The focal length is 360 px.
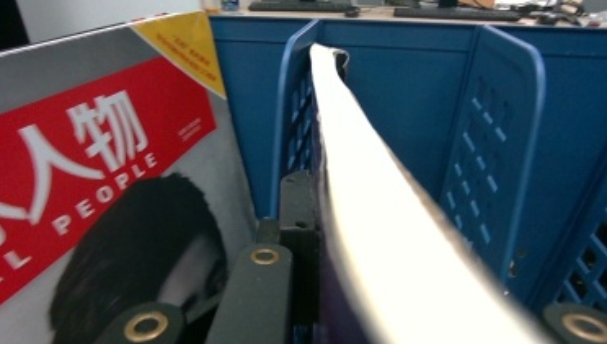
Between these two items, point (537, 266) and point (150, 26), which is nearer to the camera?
point (150, 26)

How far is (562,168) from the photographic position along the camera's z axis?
20.5 centimetres

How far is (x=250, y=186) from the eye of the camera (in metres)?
0.247

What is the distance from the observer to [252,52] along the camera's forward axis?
20.1cm

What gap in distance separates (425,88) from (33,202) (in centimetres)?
18.4

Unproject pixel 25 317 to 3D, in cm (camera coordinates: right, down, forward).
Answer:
(-8.7, 4.5, 10.6)

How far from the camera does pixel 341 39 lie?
190 mm

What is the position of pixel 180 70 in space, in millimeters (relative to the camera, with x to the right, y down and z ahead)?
(-64, -52, 183)

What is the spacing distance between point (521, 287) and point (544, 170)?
0.095 metres

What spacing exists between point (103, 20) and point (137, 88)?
1464 mm

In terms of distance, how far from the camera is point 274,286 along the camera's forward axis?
2.71 inches

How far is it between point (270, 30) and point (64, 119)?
114 millimetres

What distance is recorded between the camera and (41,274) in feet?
0.366

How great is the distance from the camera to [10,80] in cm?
10.8

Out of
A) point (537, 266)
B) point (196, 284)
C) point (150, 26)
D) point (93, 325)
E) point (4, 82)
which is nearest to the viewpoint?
point (4, 82)

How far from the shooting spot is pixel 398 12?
4.517 ft

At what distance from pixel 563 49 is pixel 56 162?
22.8 cm

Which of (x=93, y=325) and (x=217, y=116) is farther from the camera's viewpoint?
(x=217, y=116)

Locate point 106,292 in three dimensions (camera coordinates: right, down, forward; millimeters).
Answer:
(-76, 47, 133)

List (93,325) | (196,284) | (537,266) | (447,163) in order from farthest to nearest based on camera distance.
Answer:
(537,266)
(447,163)
(196,284)
(93,325)

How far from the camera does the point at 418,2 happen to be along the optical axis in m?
1.542

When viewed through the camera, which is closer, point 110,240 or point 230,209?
point 110,240

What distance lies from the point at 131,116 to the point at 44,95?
3.6cm
